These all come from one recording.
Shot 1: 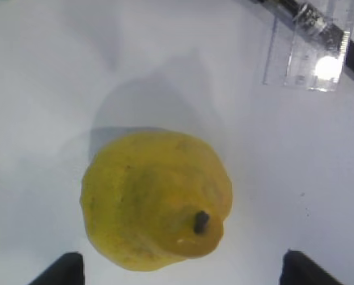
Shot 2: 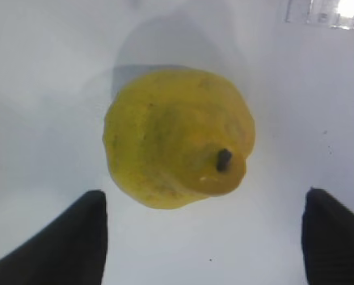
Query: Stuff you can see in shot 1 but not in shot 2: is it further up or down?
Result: up
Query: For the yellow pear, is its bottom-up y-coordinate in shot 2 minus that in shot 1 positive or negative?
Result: positive
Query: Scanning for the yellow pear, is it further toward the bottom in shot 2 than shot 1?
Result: no
